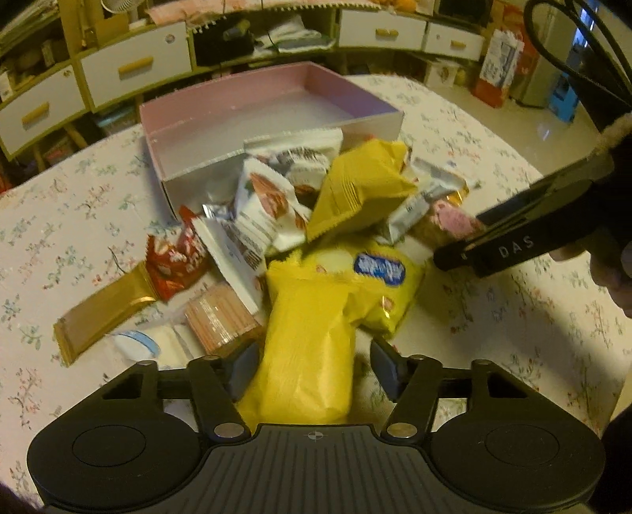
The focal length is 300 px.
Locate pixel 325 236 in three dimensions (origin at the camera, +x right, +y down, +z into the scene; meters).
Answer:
(0.006, -0.025, 0.197)

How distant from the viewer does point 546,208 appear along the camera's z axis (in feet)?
0.37

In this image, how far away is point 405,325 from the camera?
7.45 inches

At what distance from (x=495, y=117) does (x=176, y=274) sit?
5.367ft

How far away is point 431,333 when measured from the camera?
18.7cm

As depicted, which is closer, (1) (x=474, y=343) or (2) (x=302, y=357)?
(2) (x=302, y=357)

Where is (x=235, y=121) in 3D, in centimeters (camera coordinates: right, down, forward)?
(-10.2, -19.1, 32.5)

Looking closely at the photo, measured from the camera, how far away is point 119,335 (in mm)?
147

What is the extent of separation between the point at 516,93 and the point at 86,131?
7.596ft

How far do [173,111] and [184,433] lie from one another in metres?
0.38

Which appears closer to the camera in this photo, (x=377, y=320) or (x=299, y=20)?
(x=377, y=320)

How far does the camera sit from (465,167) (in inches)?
11.95

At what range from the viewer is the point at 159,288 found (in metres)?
0.18

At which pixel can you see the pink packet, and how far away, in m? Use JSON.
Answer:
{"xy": [450, 221], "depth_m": 0.213}

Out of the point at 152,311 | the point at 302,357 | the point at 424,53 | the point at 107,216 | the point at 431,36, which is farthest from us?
the point at 424,53

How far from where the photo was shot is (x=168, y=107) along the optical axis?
0.30m

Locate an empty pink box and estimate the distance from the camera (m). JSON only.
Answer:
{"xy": [260, 106], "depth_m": 0.349}

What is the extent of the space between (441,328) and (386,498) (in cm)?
16.6

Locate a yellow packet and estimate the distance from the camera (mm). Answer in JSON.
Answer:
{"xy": [308, 348], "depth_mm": 124}

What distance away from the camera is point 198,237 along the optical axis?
7.44 inches
